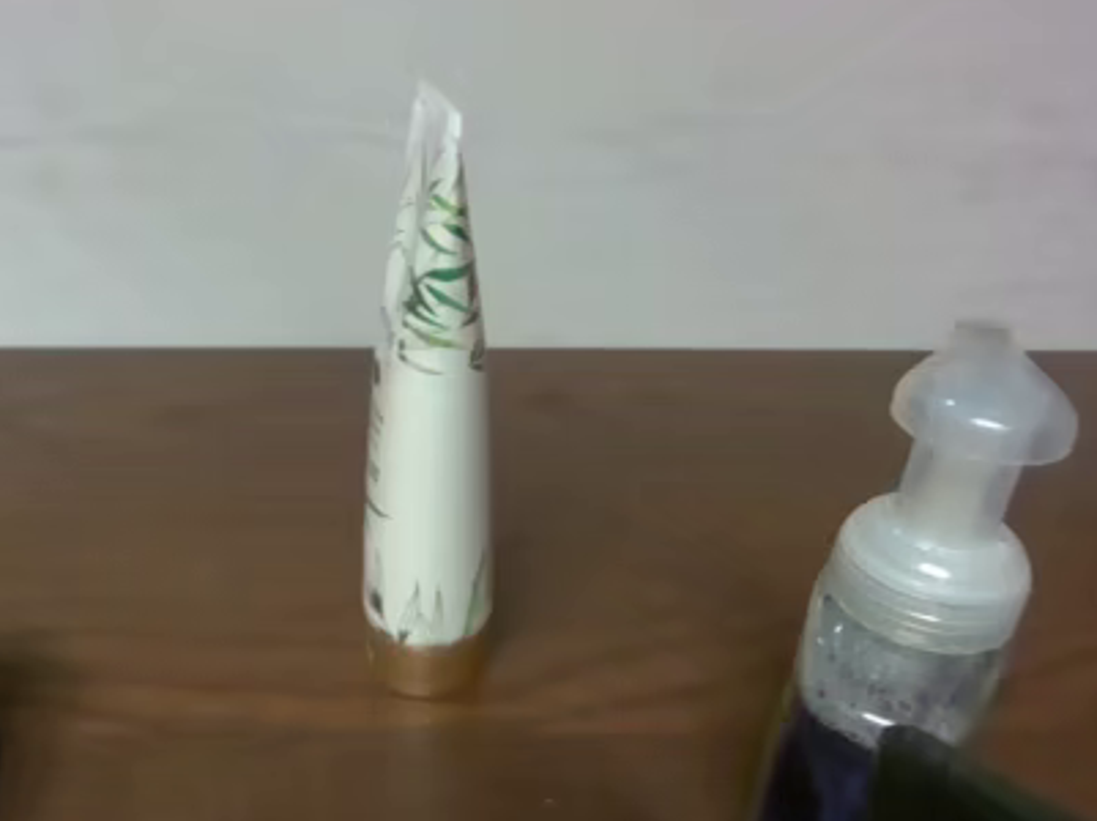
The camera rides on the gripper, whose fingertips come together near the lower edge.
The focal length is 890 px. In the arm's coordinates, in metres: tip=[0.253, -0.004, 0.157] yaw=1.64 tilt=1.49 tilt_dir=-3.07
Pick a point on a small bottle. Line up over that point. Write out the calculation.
Small bottle: pixel (926, 581)
Spot straight below the gripper: below the picture
Gap right in the picture ≈ 0.111 m
Gap up in the picture ≈ 0.095 m
Picture right, in the arm's axes = (cos(yaw), sin(yaw)) = (cos(1.64), sin(1.64)) = (-0.069, 0.998)
Picture up, in the arm's axes = (-sin(yaw), cos(yaw)) = (-0.998, -0.069)
Move = gap right × picture right + gap up × picture up = 0.111 × (-0.069, 0.998) + 0.095 × (-0.998, -0.069) = (-0.102, 0.104) m
Target = tip + move = (0.253, -0.004) + (-0.102, 0.104) = (0.151, 0.100) m
Distance to move = √((-0.102)² + 0.104²) = 0.146 m
Lined up to begin with (within 0.02 m)? 0.146 ≥ 0.02, so no
